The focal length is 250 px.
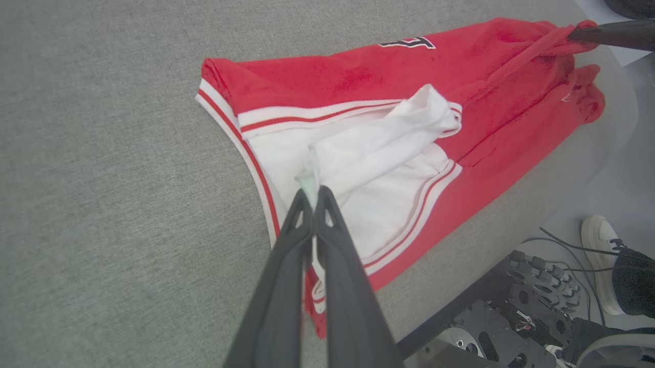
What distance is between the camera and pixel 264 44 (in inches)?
8.41

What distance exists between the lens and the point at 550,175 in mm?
276

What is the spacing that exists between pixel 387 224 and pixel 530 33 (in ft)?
0.999

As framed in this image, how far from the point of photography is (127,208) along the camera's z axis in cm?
15.6

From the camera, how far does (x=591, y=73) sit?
30.6cm

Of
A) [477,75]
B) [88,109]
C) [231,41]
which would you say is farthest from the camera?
[477,75]

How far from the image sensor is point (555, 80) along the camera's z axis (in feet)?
0.980

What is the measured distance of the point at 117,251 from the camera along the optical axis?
149mm

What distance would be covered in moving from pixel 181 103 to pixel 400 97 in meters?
0.178

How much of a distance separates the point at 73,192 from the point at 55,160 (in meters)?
0.026

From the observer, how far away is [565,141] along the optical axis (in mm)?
298

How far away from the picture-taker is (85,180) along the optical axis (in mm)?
154

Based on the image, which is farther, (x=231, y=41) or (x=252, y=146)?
(x=231, y=41)

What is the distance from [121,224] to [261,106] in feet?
0.389

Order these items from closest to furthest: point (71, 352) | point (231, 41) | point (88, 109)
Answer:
1. point (71, 352)
2. point (88, 109)
3. point (231, 41)

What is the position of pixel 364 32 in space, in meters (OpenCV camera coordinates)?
(0.036, -0.141, 0.245)

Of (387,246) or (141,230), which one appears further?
(387,246)

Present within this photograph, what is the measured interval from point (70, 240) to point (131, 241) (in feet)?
0.114

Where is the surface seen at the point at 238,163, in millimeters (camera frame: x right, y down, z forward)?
(-64, -9, 181)

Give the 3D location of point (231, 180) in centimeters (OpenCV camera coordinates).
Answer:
(-6.8, 0.4, 17.7)

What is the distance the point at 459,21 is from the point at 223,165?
0.308m

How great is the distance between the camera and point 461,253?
222 mm
